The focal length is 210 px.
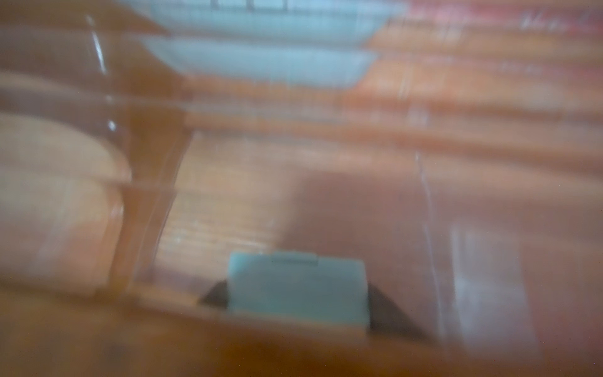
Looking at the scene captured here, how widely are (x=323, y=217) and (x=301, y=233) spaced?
0.022 metres

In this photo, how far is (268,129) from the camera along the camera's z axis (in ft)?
0.666

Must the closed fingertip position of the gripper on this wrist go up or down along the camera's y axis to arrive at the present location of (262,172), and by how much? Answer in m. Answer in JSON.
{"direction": "up", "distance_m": 0.060}

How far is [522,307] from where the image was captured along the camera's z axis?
149 mm

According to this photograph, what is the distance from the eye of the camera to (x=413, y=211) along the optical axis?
173 mm

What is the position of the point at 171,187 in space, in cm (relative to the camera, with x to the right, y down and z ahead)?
(-11.2, 0.3, 19.1)

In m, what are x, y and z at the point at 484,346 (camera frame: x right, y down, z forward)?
(0.130, 0.105, 0.145)

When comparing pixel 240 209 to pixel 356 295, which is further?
pixel 240 209

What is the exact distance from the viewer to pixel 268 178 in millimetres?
189

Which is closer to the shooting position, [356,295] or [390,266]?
[356,295]

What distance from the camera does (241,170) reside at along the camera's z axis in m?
0.193

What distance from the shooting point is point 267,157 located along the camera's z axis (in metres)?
0.195

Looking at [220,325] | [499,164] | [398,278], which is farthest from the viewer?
[499,164]

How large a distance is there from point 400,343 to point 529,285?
0.165m

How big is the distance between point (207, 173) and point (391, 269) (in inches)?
6.78

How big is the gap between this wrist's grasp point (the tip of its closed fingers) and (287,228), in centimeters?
8.2

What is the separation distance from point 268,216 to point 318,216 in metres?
0.042

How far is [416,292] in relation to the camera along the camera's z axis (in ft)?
0.511

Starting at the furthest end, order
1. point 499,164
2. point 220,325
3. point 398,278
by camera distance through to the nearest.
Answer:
point 499,164 → point 398,278 → point 220,325

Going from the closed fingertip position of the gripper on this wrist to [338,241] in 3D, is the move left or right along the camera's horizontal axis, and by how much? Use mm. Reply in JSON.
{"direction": "right", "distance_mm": 34}

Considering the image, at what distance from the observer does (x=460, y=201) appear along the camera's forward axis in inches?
6.82

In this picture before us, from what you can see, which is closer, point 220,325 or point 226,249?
point 220,325

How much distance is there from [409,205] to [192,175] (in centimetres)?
19.2

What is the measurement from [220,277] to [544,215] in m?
0.259

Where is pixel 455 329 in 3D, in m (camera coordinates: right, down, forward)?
(0.113, 0.095, 0.148)

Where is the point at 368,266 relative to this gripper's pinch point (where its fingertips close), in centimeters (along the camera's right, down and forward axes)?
(5.6, 0.9, 6.8)

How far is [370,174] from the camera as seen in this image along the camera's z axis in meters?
0.184
